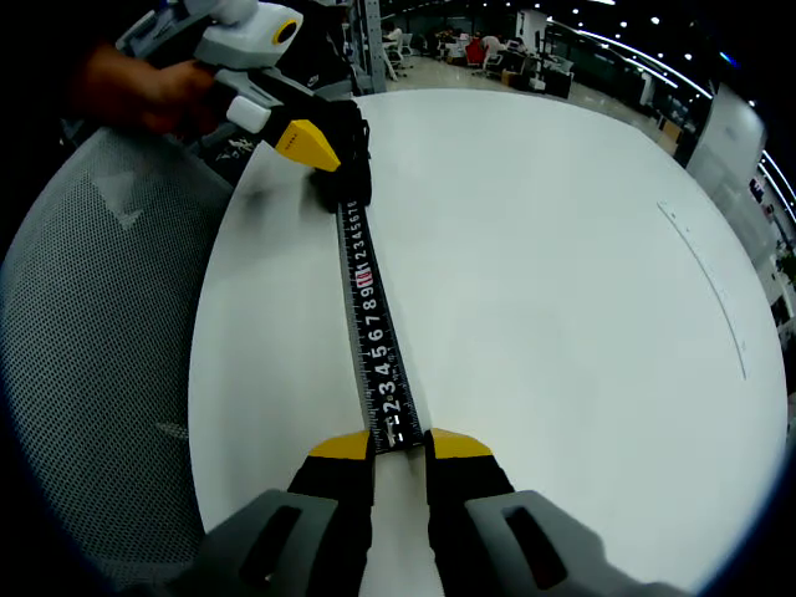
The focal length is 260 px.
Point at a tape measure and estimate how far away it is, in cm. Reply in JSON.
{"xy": [382, 382], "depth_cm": 12.6}
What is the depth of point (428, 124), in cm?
30.9
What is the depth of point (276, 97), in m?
0.146
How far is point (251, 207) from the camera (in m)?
0.237
